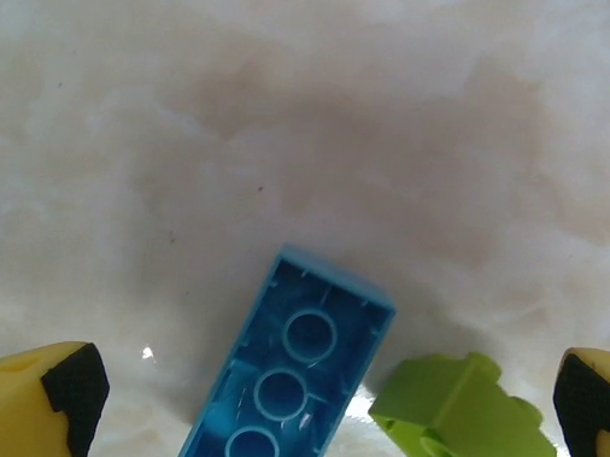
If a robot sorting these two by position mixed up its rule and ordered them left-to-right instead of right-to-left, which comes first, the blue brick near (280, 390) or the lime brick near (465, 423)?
the blue brick

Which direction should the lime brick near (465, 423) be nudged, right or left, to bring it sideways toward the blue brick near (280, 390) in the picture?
left

